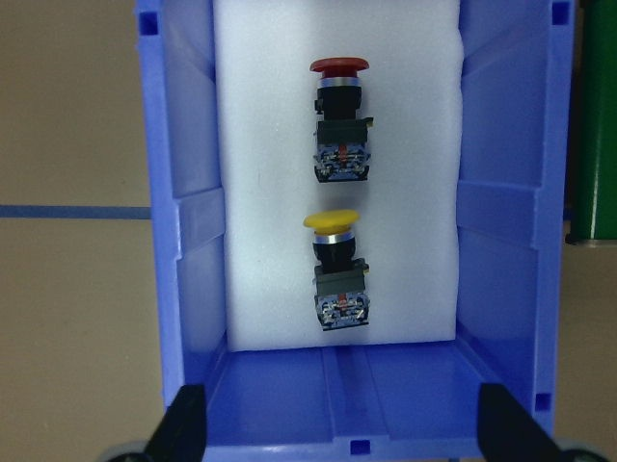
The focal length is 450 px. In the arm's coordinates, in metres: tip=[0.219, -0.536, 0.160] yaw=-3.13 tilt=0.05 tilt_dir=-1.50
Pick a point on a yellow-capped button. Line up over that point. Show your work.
Yellow-capped button: pixel (333, 221)
Going straight down, the gripper lands at: (333, 313)
Gap right in the picture: about 0.001 m
Gap up in the picture: about 0.057 m
Picture right, in the arm's axes = (cos(yaw), sin(yaw)) = (cos(-3.13), sin(-3.13)) = (-1.000, -0.012)
Picture up, in the arm's axes = (-sin(yaw), cos(yaw)) = (0.012, -1.000)
Move = gap right * picture right + gap up * picture up = 0.001 * (-1.000, -0.012) + 0.057 * (0.012, -1.000) = (0.000, -0.057) m
Goal = tip + move = (0.219, -0.536) + (0.000, -0.057) = (0.219, -0.593) m
Distance to move = sqrt(0.000^2 + (-0.057)^2) = 0.057 m
Lined up before moving (within 0.02 m)? 0.057 >= 0.02, so no
